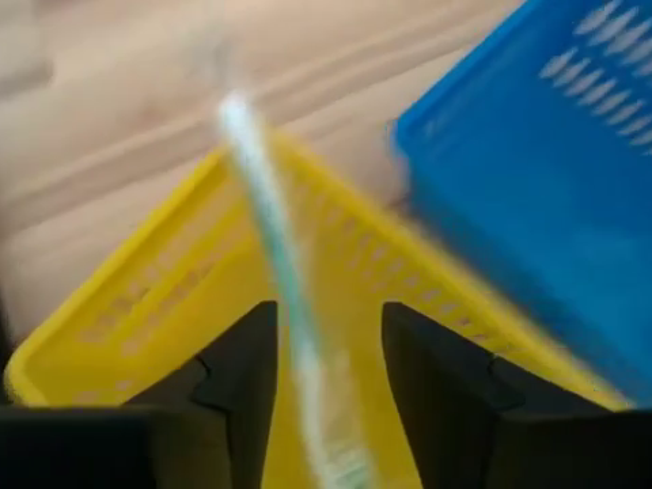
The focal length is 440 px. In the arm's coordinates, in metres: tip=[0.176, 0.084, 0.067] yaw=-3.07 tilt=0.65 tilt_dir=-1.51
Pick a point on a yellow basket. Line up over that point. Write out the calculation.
Yellow basket: pixel (127, 319)
Going straight down, the gripper lands at: (318, 349)
Error right in the picture ~ -0.073 m
Error up in the picture ~ 0.009 m
Picture right, in the arm's axes = (cos(yaw), sin(yaw)) = (cos(-3.07), sin(-3.07)) = (-0.997, -0.072)
Picture up, in the arm's axes = (-sin(yaw), cos(yaw)) = (0.072, -0.997)
Move = error right * picture right + error up * picture up = -0.073 * (-0.997, -0.072) + 0.009 * (0.072, -0.997) = (0.073, -0.004) m
New position = tip + move = (0.176, 0.084) + (0.073, -0.004) = (0.249, 0.080) m
Length of the move = sqrt(0.073**2 + (-0.004)**2) = 0.073 m
Lined up already (within 0.02 m)? 0.073 >= 0.02, so no
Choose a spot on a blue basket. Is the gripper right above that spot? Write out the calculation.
Blue basket: pixel (590, 177)
Going straight down, the gripper lands at: (318, 349)
Error right in the picture ~ 0.123 m
Error up in the picture ~ 0.073 m
Picture right, in the arm's axes = (cos(yaw), sin(yaw)) = (cos(-3.07), sin(-3.07)) = (-0.997, -0.072)
Picture up, in the arm's axes = (-sin(yaw), cos(yaw)) = (0.072, -0.997)
Move = error right * picture right + error up * picture up = 0.123 * (-0.997, -0.072) + 0.073 * (0.072, -0.997) = (-0.117, -0.082) m
New position = tip + move = (0.176, 0.084) + (-0.117, -0.082) = (0.059, 0.002) m
Length of the move = sqrt((-0.117)**2 + (-0.082)**2) = 0.143 m
Lined up (within 0.02 m)? 0.143 >= 0.02, so no
